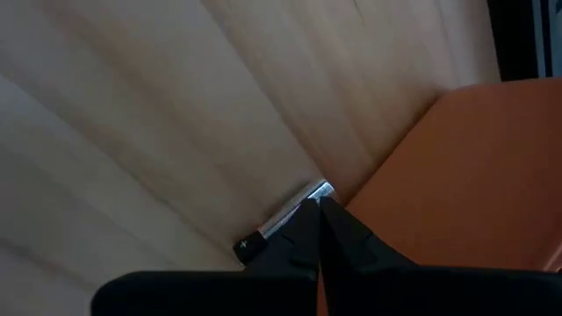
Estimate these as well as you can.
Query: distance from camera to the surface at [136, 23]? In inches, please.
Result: 3.5 inches from the camera.
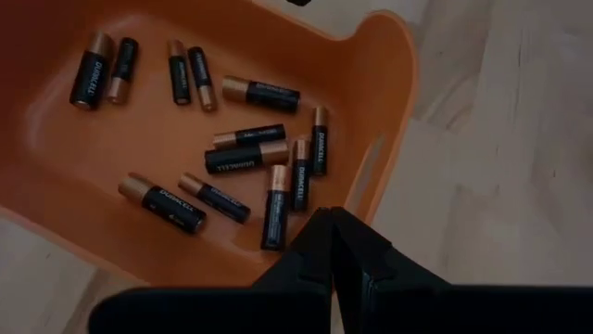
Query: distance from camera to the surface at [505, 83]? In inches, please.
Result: 8.5 inches from the camera.
